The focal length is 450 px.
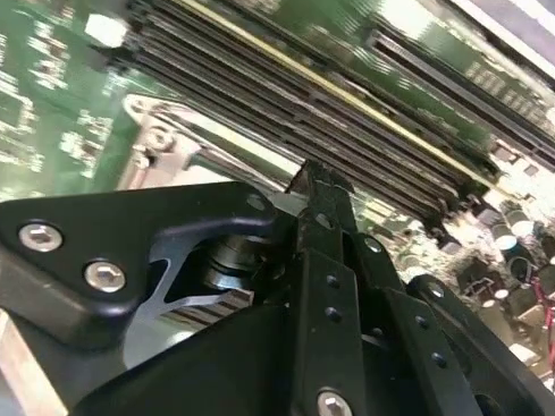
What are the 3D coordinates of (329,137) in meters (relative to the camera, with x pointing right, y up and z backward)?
(0.020, 0.027, -0.173)

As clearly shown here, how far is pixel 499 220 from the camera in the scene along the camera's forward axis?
192mm

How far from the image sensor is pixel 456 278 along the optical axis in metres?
0.215

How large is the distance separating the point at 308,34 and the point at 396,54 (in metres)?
0.030

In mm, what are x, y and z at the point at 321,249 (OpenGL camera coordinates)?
(10, -10, -106)

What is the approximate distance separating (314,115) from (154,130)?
0.061 m

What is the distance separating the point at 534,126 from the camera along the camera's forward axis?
16.0cm

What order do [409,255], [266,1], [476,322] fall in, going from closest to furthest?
[476,322], [266,1], [409,255]

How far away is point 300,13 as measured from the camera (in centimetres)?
14.8

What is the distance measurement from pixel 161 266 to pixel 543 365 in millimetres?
194

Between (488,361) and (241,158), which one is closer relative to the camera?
(488,361)

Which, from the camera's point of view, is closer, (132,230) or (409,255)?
(132,230)

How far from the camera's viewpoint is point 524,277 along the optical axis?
189 mm

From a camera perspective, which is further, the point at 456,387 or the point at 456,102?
the point at 456,102

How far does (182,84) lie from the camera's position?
0.540 feet

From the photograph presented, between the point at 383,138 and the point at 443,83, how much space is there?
0.031 metres

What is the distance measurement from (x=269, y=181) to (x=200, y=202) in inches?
3.42

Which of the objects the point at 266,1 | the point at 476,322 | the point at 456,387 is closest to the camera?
the point at 456,387

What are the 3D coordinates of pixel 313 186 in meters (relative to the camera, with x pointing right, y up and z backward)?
(0.011, 0.007, -0.140)

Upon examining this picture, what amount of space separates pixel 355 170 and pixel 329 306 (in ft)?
0.346

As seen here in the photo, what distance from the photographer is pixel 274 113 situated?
0.553 ft

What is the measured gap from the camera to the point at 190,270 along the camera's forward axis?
0.345 ft

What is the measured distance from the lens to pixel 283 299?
92 millimetres
